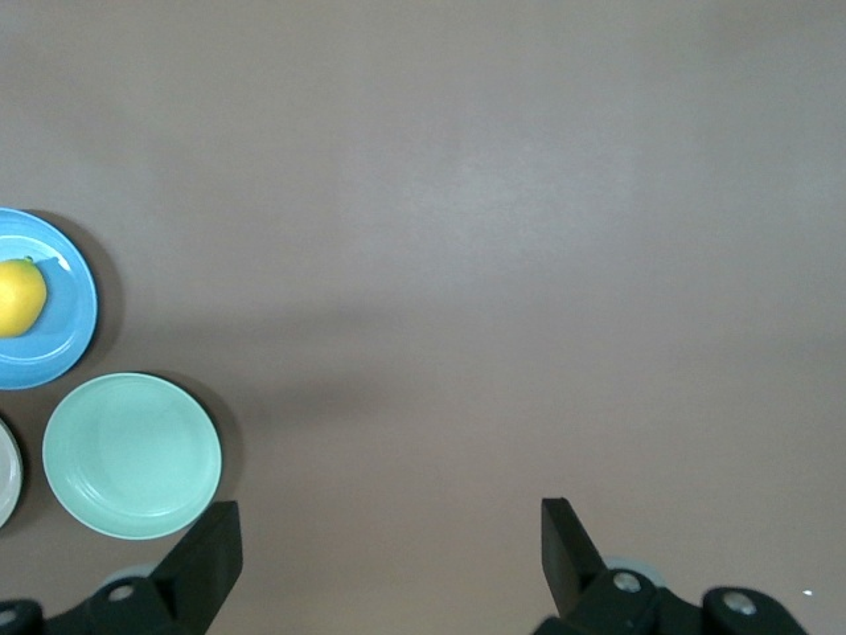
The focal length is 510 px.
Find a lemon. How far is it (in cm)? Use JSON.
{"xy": [21, 281], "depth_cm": 51.5}
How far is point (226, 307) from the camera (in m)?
0.580
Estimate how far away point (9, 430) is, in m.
0.592
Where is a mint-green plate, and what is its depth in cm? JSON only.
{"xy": [134, 462], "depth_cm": 59.7}
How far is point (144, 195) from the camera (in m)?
0.559
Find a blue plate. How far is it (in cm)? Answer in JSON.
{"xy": [40, 356], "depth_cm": 57.3}
